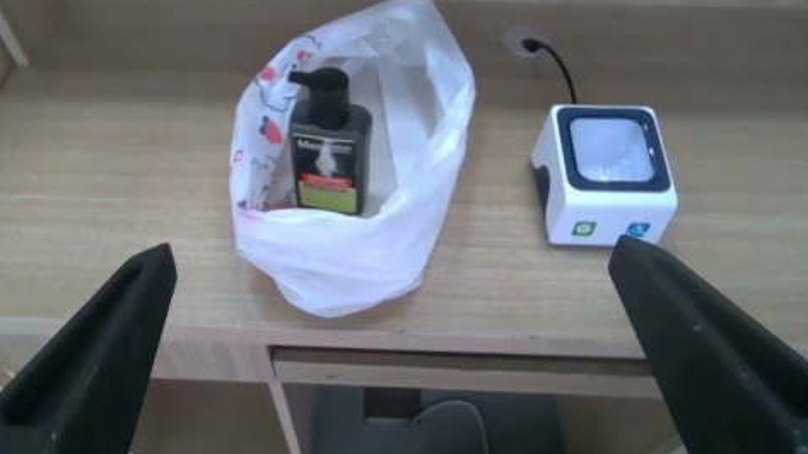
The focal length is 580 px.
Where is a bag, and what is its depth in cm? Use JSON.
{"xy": [344, 261], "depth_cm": 40.3}
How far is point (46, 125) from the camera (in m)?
0.583
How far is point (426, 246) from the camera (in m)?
0.439
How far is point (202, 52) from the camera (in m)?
0.647
